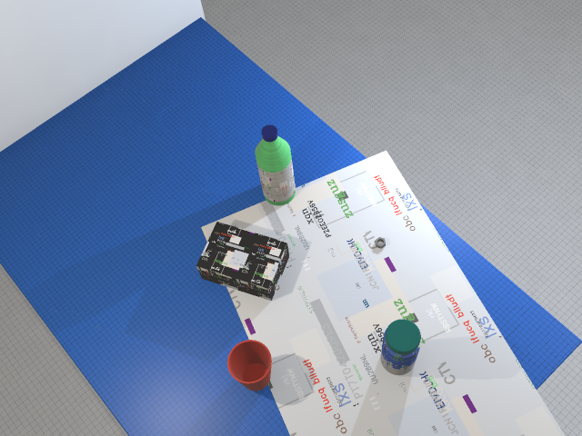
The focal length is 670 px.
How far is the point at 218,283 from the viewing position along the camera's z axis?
4.442 feet

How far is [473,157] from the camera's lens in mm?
2535

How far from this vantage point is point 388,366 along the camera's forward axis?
1.21 metres

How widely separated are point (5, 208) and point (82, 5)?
1.541ft

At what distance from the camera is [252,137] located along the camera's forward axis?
1.52 meters

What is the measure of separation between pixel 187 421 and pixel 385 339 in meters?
0.39

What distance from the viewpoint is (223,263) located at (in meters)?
1.31

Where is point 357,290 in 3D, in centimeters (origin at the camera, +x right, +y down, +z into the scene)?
(13.2, 14.3, 132.9)

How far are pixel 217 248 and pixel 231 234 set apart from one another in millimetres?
39

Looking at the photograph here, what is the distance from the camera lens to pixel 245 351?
4.004 ft

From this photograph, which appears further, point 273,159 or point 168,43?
point 168,43

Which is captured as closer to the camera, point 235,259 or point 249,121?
point 235,259

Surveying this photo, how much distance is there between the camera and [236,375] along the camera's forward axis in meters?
1.21

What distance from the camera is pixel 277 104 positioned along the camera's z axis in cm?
156.2

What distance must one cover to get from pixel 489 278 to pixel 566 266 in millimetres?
1125

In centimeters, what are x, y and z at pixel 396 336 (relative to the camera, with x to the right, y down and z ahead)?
(17.7, 20.0, 113.7)

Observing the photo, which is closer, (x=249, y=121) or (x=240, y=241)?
(x=240, y=241)
